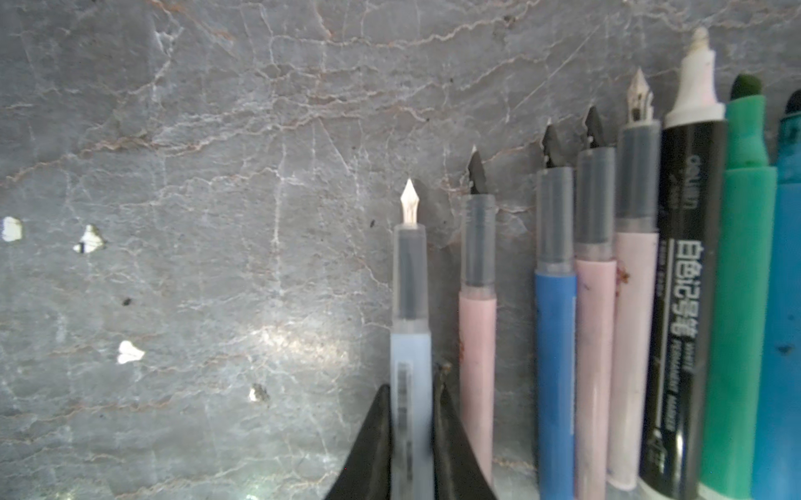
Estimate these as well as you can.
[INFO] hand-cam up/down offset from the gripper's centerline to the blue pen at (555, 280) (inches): 1.5 up
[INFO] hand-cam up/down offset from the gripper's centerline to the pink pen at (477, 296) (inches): 1.3 up
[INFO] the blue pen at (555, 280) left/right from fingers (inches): 1.8 right
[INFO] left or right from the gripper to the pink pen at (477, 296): right
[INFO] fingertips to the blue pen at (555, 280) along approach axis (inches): 0.4
